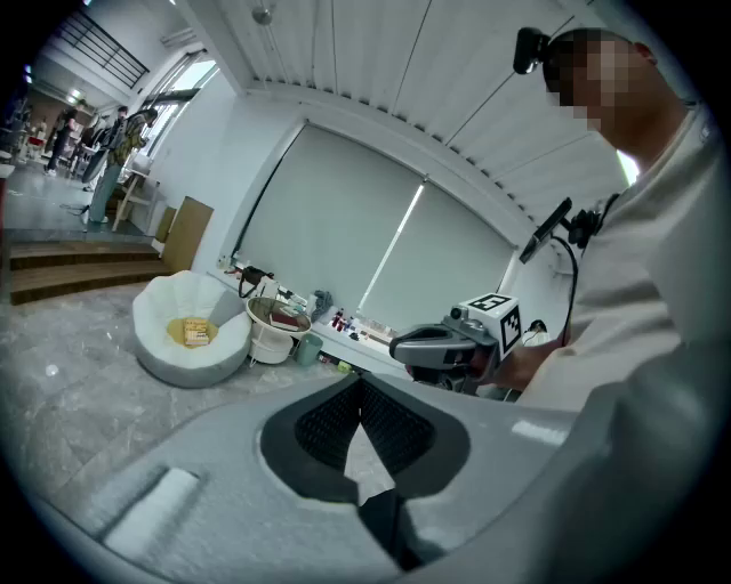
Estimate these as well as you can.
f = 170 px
(1) camera to the surface at <231, 316> distance pls
(Unit: m) Round it. Leave out the unit.
Solution: 1.2
(2) camera to the surface at <268, 322> distance pls
(Unit: m) Round it. Leave out the unit.
Solution: 1.2
(3) camera to the surface at <356, 361> distance pls
(Unit: m) Round it. Leave out the unit.
Solution: 1.9
(4) camera to the surface at <458, 179> distance pls
(Unit: m) Round it. Leave out the unit.
Solution: 1.8
(5) camera to the surface at <211, 381> distance pls
(Unit: m) Round it. Leave out the unit.
Solution: 0.8
(6) camera to the surface at <491, 209> distance pls
(Unit: m) Round it. Leave out the unit.
Solution: 1.8
